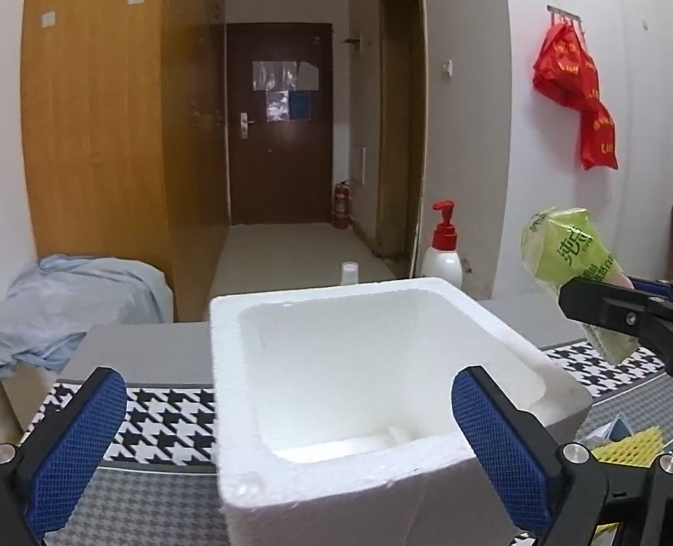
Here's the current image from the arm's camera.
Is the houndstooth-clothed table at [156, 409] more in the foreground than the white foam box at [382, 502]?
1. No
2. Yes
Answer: 1
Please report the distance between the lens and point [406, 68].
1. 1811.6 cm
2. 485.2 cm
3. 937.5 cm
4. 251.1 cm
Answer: 4
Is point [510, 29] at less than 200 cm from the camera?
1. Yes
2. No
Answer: 1
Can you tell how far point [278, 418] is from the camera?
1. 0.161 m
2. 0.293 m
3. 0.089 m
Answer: 2
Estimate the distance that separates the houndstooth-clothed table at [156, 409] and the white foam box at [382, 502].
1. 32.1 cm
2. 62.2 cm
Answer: 1
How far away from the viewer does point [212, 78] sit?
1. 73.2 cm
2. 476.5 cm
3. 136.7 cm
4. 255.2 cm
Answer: 4
